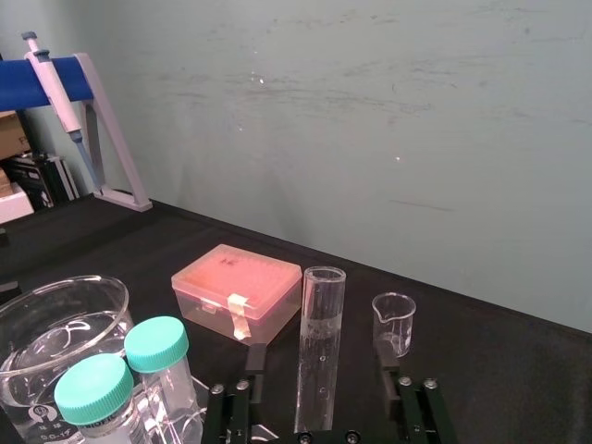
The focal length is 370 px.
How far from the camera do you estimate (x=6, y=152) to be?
150.1 centimetres

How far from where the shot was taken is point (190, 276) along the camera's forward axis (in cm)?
38.9

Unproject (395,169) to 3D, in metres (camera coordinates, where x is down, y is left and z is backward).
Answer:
(-0.113, -0.187, -0.710)

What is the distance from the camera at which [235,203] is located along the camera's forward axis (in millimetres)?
1031

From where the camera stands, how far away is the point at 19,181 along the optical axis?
1553mm

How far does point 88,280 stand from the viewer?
27.3 centimetres

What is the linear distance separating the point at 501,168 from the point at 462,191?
7.5cm

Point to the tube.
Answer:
(319,342)

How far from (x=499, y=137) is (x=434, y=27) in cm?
20.4

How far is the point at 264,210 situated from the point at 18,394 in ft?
2.555

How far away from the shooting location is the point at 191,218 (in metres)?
0.643

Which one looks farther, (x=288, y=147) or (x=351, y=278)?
(x=288, y=147)

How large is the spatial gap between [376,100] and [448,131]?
143 mm

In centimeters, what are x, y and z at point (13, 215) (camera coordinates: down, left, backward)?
(-4.8, 114.6, -144.4)

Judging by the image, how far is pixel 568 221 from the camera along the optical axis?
57.4 cm

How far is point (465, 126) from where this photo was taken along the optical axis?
23.78 inches

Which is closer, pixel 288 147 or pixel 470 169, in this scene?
pixel 470 169

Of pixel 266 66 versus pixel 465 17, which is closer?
pixel 465 17
